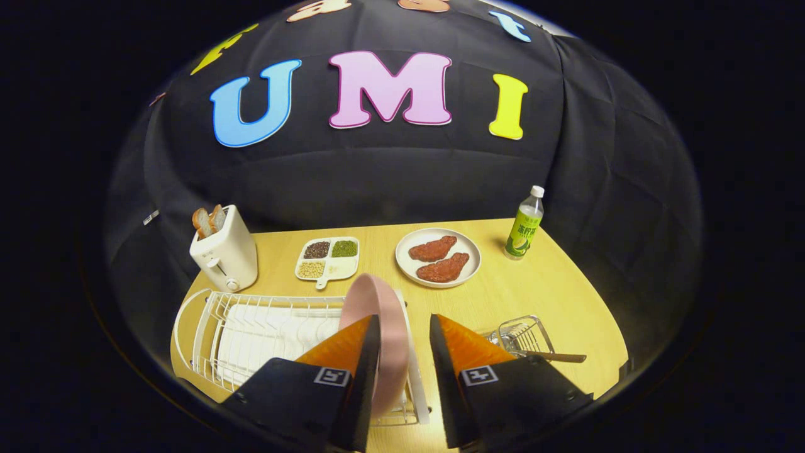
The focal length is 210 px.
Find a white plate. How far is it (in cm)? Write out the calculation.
Location: (426, 234)
Opposite edges: (395, 257), (480, 257)
Size in pixels = 480 - 395 = 85 px
Physical size: about 20.0 cm
Depth = focal length * physical size / size in pixels = 210 * 20.0 / 85 = 49.4 cm
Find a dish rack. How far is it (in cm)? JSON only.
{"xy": [255, 329], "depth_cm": 28.6}
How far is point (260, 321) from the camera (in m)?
0.30
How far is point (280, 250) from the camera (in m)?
0.50
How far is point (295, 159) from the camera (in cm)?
47.0
